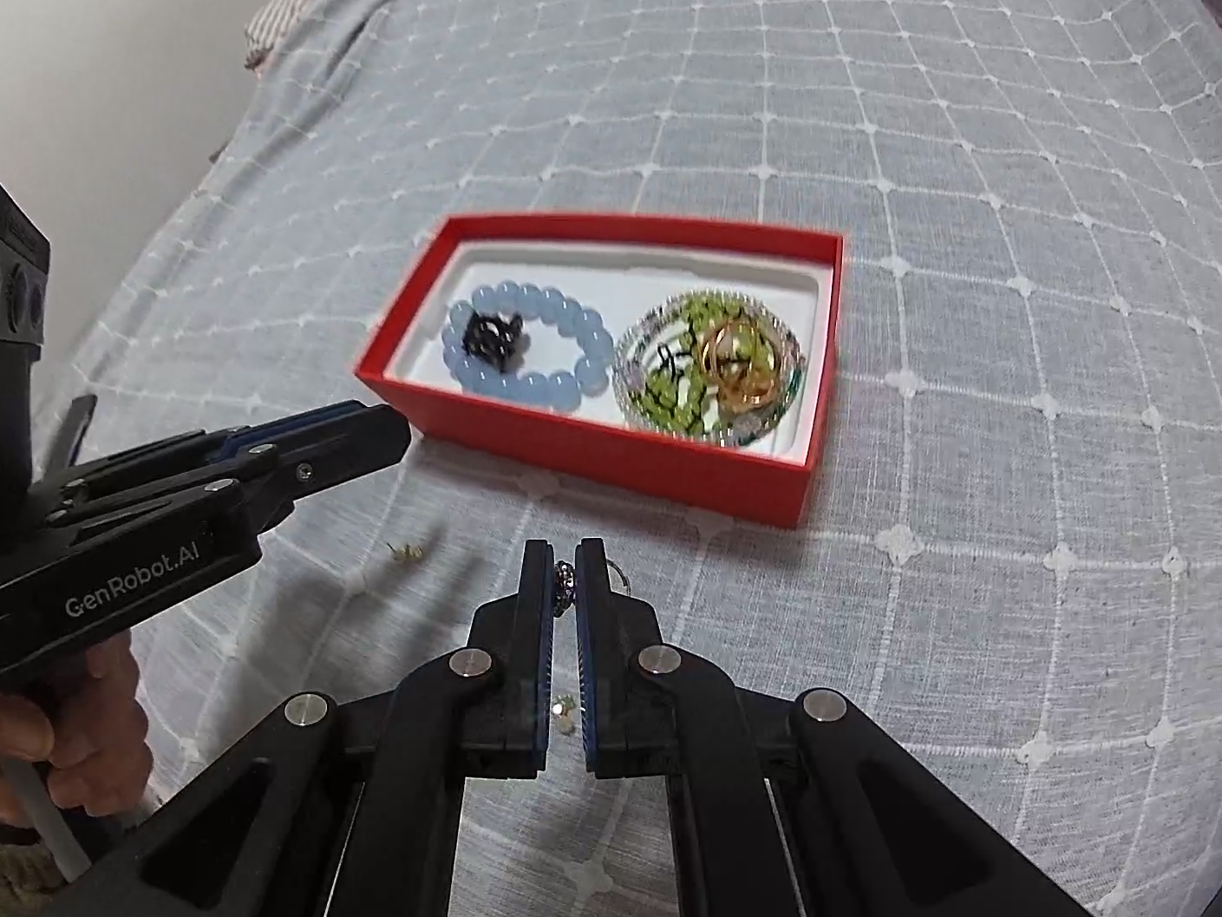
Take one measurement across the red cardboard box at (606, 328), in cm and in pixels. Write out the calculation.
Actual size ≈ 10.6 cm
Edges: (573, 473), (632, 216)
Size in pixels = √((632 − 573)² + (473 − 216)²) = 264 px
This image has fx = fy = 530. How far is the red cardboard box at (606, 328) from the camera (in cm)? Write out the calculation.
Distance from the camera = focal length × actual size / size in pixels = 530 × 10.6 / 264 = 21.3 cm
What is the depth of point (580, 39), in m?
0.490
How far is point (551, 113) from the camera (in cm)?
39.3
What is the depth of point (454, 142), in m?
0.419
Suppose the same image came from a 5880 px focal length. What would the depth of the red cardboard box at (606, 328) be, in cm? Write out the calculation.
Distance from the camera = focal length × actual size / size in pixels = 5880 × 10.6 / 264 = 236.1 cm
